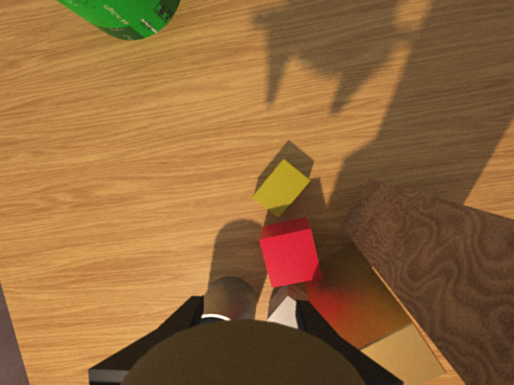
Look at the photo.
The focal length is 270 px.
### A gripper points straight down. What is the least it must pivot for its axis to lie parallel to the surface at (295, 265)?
90°

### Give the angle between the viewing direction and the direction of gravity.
10°

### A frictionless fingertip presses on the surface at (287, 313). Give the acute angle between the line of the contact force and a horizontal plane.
90°

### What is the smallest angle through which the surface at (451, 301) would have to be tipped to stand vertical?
0°

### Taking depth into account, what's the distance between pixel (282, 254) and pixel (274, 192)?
5.6 centimetres

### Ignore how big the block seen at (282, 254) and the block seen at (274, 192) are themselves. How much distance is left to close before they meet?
0.9 centimetres

